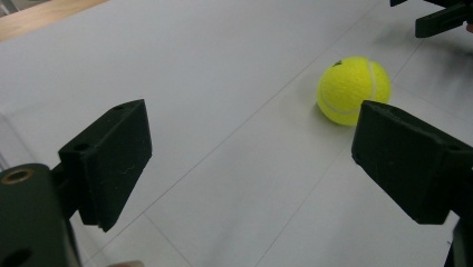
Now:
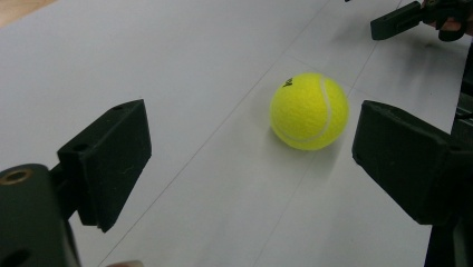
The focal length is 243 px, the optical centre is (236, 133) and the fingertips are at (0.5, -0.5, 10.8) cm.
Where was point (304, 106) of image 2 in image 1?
[352, 81]
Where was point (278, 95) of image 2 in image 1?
[328, 72]
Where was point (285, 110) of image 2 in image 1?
[334, 84]
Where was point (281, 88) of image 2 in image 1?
[331, 67]
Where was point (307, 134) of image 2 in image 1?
[352, 105]
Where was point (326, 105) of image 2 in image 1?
[372, 81]
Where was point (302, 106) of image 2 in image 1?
[351, 80]
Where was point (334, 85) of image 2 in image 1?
[380, 66]
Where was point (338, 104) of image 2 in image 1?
[383, 81]
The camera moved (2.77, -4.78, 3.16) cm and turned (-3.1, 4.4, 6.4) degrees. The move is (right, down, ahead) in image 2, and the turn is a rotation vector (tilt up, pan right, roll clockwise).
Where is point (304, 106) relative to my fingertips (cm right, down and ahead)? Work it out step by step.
Same point in image 1: (352, 81)
Lens distortion: small
Without the rotation = (352, 81) rotated by (3.1, -4.4, -6.4) degrees = (324, 58)
Disparity in y = 58 - 106 = -48 px
Pixels from centre = 58 - 133 = -75 px
Depth = (focal length * move down - pixels from centre * move ahead) / disparity = (243 * (-4.78) - (-75) * 3.16) / (-48) = (-1161.54 - (-237)) / (-48) = -924.54 / (-48) = 19.3 cm
Right of the camera = (x - centre x) * depth / focal length = (304 - 236) * 19.3 / 243 = 5.4 cm
Down from the camera = (y - centre y) * depth / focal length = (106 - 133) * 19.3 / 243 = -2.1 cm
From the fingertips = (right, down, depth) - fingertips = (5.4, -2.1, 19.3) - (0.5, -0.5, 10.8) = (4.9, -1.6, 8.5) cm
Is that point where the fingertips would close? no
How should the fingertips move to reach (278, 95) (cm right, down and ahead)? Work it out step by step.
Same point in image 1: (328, 72)
Lens distortion: small
Without the rotation = (328, 72) rotated by (3.1, -4.4, -6.4) degrees = (301, 51)
Disparity in y = 51 - 95 = -44 px
Pixels from centre = 51 - 133 = -82 px
Depth = (focal length * move down - pixels from centre * move ahead) / disparity = (243 * (-4.78) - (-82) * 3.16) / (-44) = (-1161.54 - (-259.12)) / (-44) = -902.42 / (-44) = 20.5 cm
Right of the camera = (x - centre x) * depth / focal length = (278 - 236) * 20.5 / 243 = 3.5 cm
Down from the camera = (y - centre y) * depth / focal length = (95 - 133) * 20.5 / 243 = -3.2 cm
From the fingertips = (right, down, depth) - fingertips = (3.5, -3.2, 20.5) - (0.5, -0.5, 10.8) = (3.0, -2.7, 9.7) cm
Is that point where the fingertips would close? no
